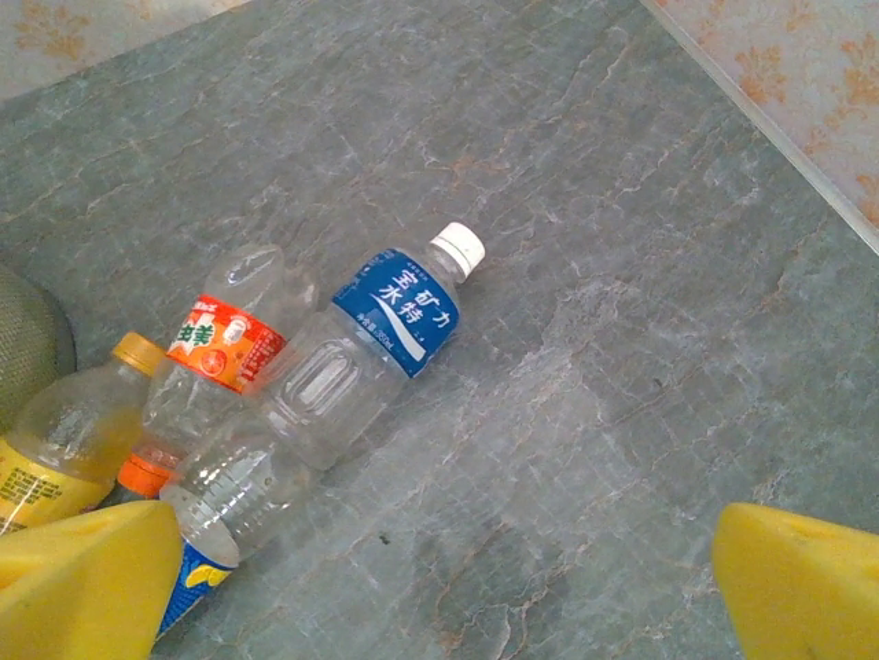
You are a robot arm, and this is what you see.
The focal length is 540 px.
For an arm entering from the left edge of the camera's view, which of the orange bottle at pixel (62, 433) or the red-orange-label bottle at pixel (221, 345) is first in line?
the orange bottle

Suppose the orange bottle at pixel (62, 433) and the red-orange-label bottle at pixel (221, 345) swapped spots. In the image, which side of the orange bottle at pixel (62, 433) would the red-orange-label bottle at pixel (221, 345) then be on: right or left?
left

